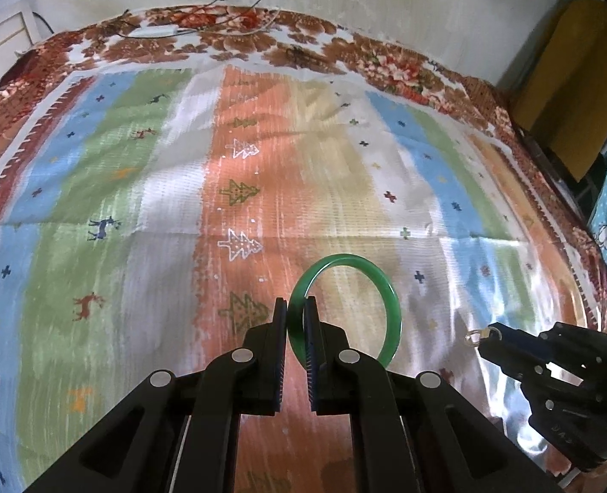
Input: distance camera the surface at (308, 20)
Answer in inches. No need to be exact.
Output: 24 in.
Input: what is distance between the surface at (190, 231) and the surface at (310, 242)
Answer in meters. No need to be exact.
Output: 0.12 m.
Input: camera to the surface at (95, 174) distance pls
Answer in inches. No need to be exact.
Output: 9 in.
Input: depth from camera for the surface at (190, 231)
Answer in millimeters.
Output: 234 mm.
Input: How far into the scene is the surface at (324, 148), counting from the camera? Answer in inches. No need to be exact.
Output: 14 in.
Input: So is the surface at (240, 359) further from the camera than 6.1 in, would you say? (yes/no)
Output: No.
